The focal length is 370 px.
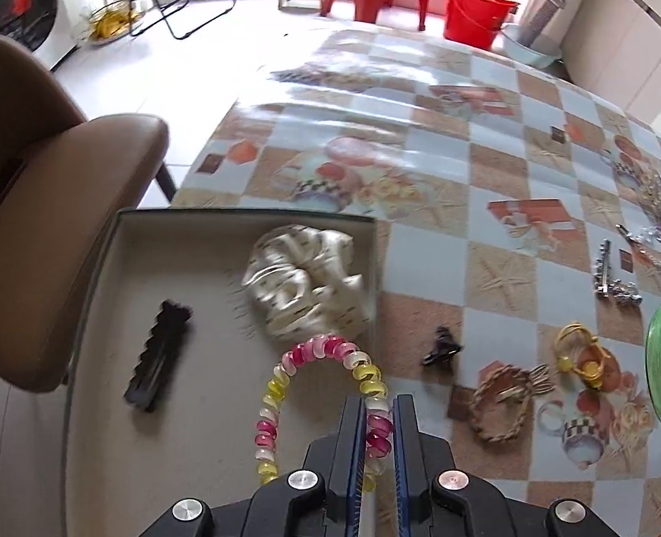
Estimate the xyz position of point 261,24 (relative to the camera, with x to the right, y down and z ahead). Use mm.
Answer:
(-374, -1198, 1542)

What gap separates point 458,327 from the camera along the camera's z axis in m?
0.269

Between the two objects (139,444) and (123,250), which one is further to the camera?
(123,250)

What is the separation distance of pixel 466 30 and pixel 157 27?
160.7cm

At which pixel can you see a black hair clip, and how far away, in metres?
(159, 356), 0.243 metres

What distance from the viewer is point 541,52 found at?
1404 millimetres

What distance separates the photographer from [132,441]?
219mm

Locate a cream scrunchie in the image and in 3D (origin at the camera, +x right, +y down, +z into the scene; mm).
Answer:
(304,285), at (-17, 10, 235)

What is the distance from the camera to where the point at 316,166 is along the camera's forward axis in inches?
13.40

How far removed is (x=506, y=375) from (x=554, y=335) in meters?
0.061

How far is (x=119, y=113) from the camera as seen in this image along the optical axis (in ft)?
1.910

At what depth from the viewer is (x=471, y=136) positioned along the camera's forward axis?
368mm

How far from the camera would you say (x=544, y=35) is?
1403mm

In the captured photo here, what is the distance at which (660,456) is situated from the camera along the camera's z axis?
20.8cm

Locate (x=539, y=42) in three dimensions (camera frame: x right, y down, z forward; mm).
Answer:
(967, -1167, 1401)

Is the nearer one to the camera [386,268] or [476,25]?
[386,268]

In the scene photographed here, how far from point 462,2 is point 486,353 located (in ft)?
5.508

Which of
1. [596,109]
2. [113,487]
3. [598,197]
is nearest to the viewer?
[113,487]

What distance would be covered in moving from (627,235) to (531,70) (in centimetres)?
28.4

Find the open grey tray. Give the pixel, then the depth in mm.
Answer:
(91, 321), 236 mm
